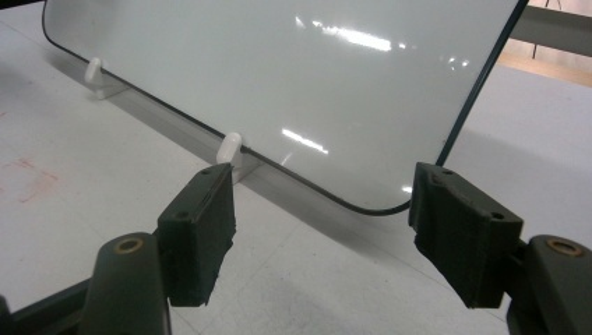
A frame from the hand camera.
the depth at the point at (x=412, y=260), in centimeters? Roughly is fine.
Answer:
~17 cm
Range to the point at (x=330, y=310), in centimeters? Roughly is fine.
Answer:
~15 cm
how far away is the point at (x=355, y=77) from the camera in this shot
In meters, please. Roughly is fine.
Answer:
~0.16 m
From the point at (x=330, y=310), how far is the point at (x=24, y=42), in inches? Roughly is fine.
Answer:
~18 in
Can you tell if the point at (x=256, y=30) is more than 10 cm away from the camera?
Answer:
yes
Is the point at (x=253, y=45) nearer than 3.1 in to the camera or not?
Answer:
no
